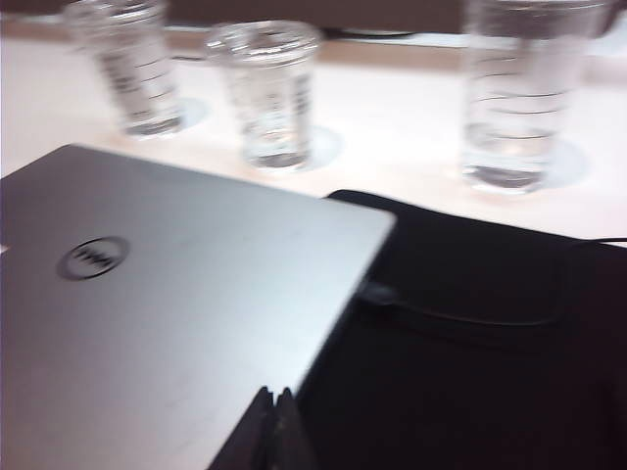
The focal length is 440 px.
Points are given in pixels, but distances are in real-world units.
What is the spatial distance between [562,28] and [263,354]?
26.1 cm

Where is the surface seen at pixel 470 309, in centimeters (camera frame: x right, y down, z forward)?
(8.7, 4.4, 25.6)

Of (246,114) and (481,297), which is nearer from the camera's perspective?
(481,297)

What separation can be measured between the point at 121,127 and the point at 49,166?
107 millimetres

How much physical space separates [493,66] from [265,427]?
0.963ft

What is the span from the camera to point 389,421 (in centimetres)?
20.7

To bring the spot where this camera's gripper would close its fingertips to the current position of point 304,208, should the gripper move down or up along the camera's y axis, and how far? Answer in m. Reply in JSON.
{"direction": "up", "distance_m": 0.055}

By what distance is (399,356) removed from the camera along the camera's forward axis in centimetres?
23.4

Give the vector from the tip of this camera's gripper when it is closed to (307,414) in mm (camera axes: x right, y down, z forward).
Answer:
(3, 48, 115)

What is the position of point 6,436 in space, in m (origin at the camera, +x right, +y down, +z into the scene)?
(-0.137, 0.089, 0.193)

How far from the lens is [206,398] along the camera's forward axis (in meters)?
0.201

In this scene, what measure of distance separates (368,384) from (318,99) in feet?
1.292

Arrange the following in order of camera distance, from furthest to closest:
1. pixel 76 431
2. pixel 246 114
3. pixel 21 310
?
1. pixel 246 114
2. pixel 21 310
3. pixel 76 431

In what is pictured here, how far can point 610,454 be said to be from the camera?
189 millimetres

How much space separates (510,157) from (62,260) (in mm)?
322

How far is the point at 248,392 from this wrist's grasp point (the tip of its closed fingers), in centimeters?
11.5

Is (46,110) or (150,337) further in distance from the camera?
(46,110)

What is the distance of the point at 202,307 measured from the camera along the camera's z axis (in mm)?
245

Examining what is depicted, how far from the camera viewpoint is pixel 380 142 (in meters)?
0.441

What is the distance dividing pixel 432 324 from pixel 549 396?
0.211ft

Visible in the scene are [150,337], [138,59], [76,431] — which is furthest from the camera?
[138,59]

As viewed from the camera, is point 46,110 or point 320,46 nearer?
point 46,110

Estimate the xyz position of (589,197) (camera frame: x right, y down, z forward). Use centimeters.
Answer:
(21.0, -2.8, 34.9)

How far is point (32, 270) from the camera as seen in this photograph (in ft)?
0.916

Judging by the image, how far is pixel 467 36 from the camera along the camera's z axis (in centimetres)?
31.7

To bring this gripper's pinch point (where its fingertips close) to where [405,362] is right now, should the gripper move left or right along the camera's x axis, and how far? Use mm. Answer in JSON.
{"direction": "right", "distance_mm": 53}

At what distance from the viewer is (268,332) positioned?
0.228 metres
